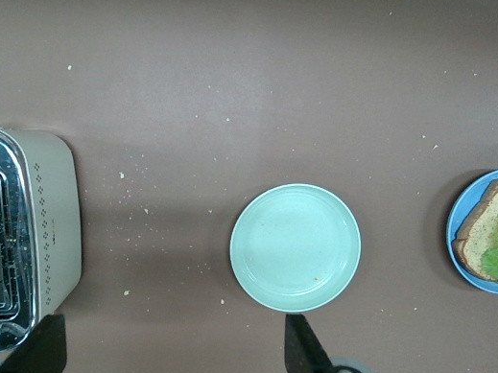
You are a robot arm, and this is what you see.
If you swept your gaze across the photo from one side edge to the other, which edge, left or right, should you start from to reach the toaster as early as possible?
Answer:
left
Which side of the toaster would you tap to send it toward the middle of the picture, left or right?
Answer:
left
